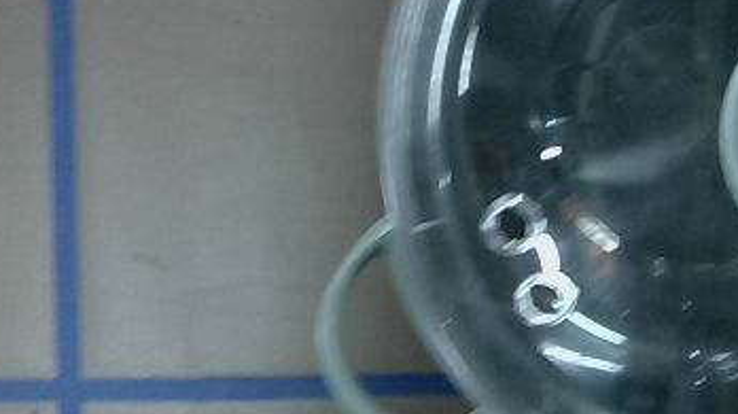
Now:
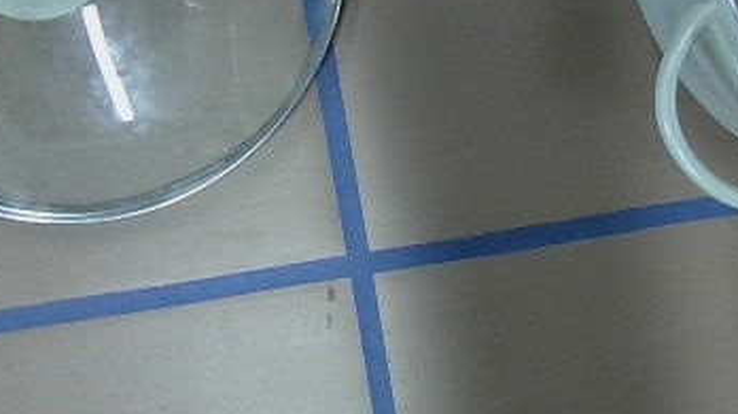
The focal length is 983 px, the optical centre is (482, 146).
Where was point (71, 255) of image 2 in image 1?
out of view
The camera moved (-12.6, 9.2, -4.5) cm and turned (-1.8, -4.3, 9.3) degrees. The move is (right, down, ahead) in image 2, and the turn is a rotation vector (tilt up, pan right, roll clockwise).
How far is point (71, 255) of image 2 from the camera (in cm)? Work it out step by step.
Match in image 1: out of view, so can't triangulate
Depth by eye: about 42.4 cm
